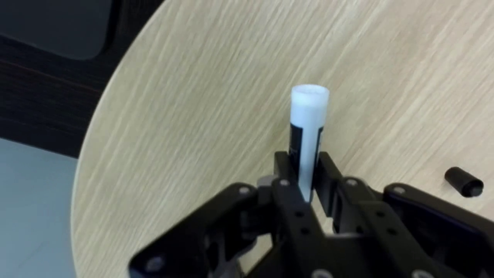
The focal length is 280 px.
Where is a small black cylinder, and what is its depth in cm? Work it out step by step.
Position in the image: (463, 181)
Edge pixels: (458, 192), (469, 173)
Size in the image = √((469 − 458)² + (192 − 173)²) = 22 px
Actual size ≈ 1.8 cm
Distance = focal length × actual size ÷ size in the image = 280 × 1.8 ÷ 22 = 22.9 cm
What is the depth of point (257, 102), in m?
0.22
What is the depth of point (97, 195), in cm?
24.7
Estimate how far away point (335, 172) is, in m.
0.14
